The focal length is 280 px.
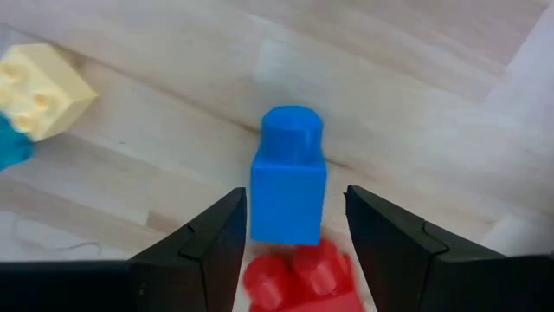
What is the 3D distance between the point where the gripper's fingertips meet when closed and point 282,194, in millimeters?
9

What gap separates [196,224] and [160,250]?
1.4 cm

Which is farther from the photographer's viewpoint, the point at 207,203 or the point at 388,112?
the point at 207,203

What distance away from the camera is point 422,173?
14.1 centimetres

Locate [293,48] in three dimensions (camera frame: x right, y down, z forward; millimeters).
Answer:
(8, -47, 125)

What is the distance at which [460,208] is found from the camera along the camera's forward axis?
146mm

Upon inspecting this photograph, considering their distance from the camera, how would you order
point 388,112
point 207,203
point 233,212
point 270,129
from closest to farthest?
point 233,212 → point 270,129 → point 388,112 → point 207,203

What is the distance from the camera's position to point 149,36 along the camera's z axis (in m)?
0.129

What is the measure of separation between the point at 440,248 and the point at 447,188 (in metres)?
0.097

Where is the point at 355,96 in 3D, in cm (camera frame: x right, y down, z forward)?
(3.6, -2.7, 13.0)

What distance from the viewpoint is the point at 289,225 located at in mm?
116

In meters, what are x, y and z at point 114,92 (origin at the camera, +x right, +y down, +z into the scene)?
(-0.081, -0.031, 0.141)

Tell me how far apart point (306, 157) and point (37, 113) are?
12.3 centimetres

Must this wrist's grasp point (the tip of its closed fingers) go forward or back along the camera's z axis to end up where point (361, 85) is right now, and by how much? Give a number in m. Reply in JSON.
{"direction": "forward", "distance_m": 0.018}

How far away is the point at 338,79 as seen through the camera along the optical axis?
128mm

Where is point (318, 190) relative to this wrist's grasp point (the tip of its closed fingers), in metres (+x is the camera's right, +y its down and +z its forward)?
(0.006, -0.005, 0.001)

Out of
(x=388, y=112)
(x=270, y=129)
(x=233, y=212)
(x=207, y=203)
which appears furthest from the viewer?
(x=207, y=203)

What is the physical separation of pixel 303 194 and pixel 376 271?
39mm

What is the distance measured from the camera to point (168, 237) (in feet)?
0.221

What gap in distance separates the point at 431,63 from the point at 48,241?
0.810 feet

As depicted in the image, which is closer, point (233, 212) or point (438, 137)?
point (233, 212)

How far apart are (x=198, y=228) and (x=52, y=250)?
0.180m

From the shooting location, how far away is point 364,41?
0.121m

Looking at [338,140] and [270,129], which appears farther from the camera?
[338,140]

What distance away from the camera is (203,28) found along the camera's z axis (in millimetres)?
125

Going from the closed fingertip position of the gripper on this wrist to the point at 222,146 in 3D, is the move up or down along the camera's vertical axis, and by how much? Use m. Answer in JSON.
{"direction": "up", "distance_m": 0.023}

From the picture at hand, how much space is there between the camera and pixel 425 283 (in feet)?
0.197
